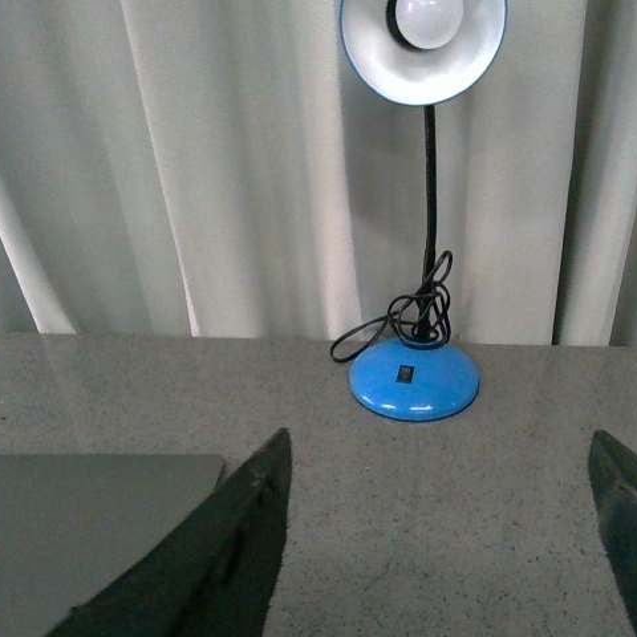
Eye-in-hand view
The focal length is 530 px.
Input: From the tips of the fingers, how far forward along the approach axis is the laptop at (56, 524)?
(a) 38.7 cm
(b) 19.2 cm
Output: b
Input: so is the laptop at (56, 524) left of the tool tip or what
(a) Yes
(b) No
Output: a
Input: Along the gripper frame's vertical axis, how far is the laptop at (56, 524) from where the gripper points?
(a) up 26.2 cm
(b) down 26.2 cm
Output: b
